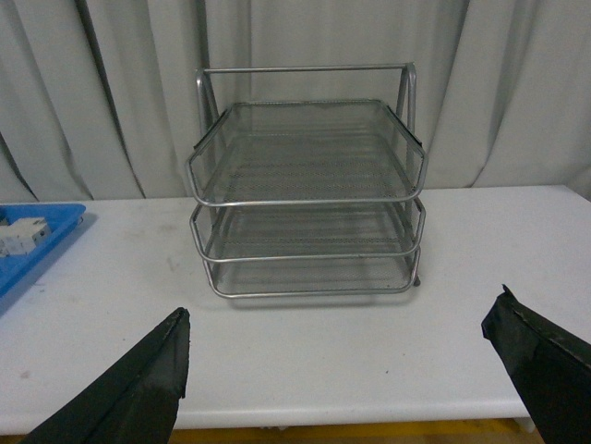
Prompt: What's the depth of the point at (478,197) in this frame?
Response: Around 0.732 meters

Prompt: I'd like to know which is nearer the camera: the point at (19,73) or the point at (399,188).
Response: The point at (399,188)

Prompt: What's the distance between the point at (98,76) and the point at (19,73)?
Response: Around 0.126 meters

